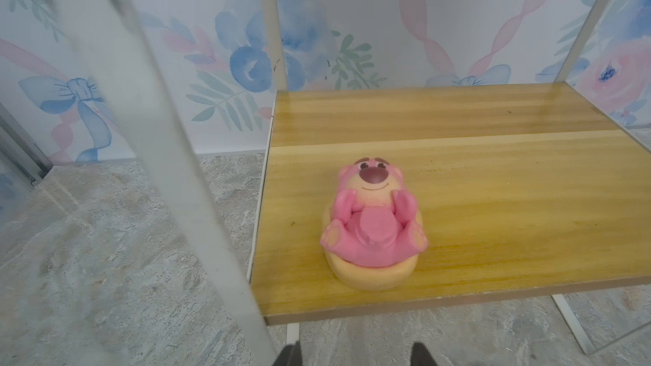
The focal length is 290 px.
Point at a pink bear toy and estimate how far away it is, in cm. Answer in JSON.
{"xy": [373, 233], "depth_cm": 12.9}
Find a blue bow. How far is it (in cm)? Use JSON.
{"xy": [54, 95], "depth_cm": 39.5}
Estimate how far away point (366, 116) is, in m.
0.24
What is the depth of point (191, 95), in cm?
42.1
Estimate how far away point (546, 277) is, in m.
0.15
